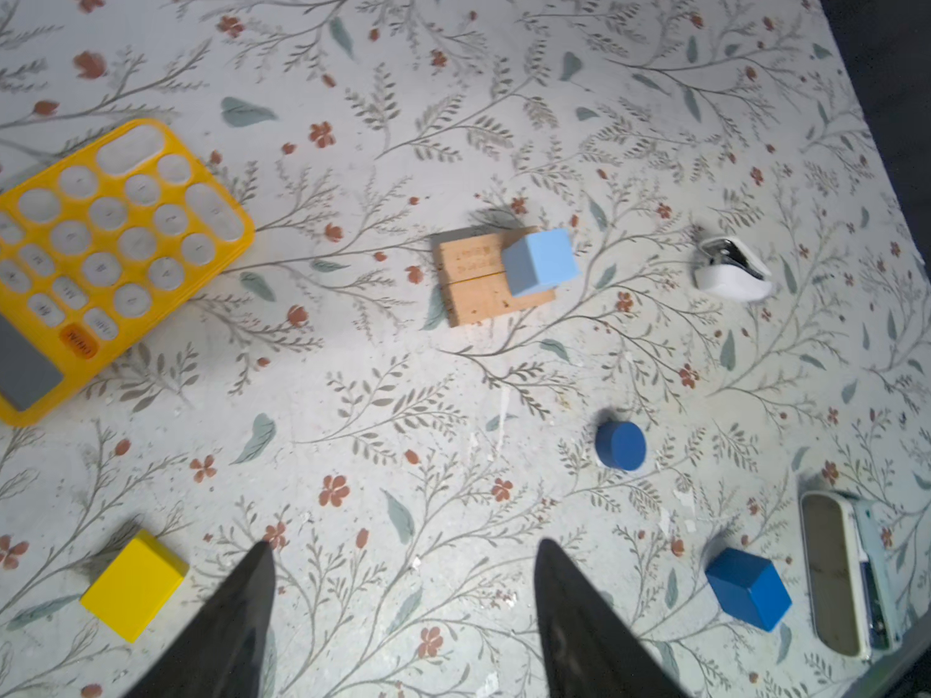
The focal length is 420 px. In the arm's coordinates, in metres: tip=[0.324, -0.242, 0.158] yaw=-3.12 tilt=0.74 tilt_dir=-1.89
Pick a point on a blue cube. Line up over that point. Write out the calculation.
Blue cube: pixel (744, 578)
Spot straight below the gripper: (321, 485)
Offset right in the picture ≈ 0.279 m
Offset up in the picture ≈ -0.065 m
Picture right, in the arm's axes = (cos(yaw), sin(yaw)) = (cos(-3.12), sin(-3.12)) = (-1.000, -0.022)
Picture up, in the arm's axes = (-sin(yaw), cos(yaw)) = (0.022, -1.000)
Move = offset right × picture right + offset up × picture up = 0.279 × (-1.000, -0.022) + (-0.065) × (0.022, -1.000) = (-0.280, 0.059) m
New position = tip + move = (0.324, -0.242) + (-0.280, 0.059) = (0.044, -0.183) m
Length of the move = √((-0.280)² + 0.059²) = 0.286 m
Lined up already (within 0.02 m)? 0.286 ≥ 0.02, so no
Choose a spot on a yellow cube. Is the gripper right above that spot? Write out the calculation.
Yellow cube: pixel (140, 580)
Spot straight below the gripper: (321, 485)
Offset right in the picture ≈ -0.081 m
Offset up in the picture ≈ -0.033 m
Picture right, in the arm's axes = (cos(yaw), sin(yaw)) = (cos(-3.12), sin(-3.12)) = (-1.000, -0.022)
Picture up, in the arm's axes = (-sin(yaw), cos(yaw)) = (0.022, -1.000)
Move = offset right × picture right + offset up × picture up = -0.081 × (-1.000, -0.022) + (-0.033) × (0.022, -1.000) = (0.080, 0.035) m
New position = tip + move = (0.324, -0.242) + (0.080, 0.035) = (0.404, -0.207) m
Length of the move = √(0.080² + 0.035²) = 0.087 m
Lined up (within 0.02 m)? 0.087 ≥ 0.02, so no
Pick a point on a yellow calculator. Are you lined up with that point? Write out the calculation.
Yellow calculator: pixel (28, 291)
Spot straight below the gripper: (321, 485)
Offset right in the picture ≈ -0.137 m
Offset up in the picture ≈ 0.086 m
Picture right, in the arm's axes = (cos(yaw), sin(yaw)) = (cos(-3.12), sin(-3.12)) = (-1.000, -0.022)
Picture up, in the arm's axes = (-sin(yaw), cos(yaw)) = (0.022, -1.000)
Move = offset right × picture right + offset up × picture up = -0.137 × (-1.000, -0.022) + 0.086 × (0.022, -1.000) = (0.139, -0.083) m
New position = tip + move = (0.324, -0.242) + (0.139, -0.083) = (0.463, -0.325) m
Length of the move = √(0.139² + (-0.083)²) = 0.162 m
Lined up (within 0.02 m)? 0.162 ≥ 0.02, so no
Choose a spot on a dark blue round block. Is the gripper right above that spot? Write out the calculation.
Dark blue round block: pixel (620, 443)
Spot straight below the gripper: (321, 485)
Offset right in the picture ≈ 0.192 m
Offset up in the picture ≈ 0.018 m
Picture right, in the arm's axes = (cos(yaw), sin(yaw)) = (cos(-3.12), sin(-3.12)) = (-1.000, -0.022)
Picture up, in the arm's axes = (-sin(yaw), cos(yaw)) = (0.022, -1.000)
Move = offset right × picture right + offset up × picture up = 0.192 × (-1.000, -0.022) + 0.018 × (0.022, -1.000) = (-0.192, -0.022) m
New position = tip + move = (0.324, -0.242) + (-0.192, -0.022) = (0.132, -0.264) m
Length of the move = √((-0.192)² + (-0.022)²) = 0.193 m
Lined up (within 0.02 m)? 0.193 ≥ 0.02, so no
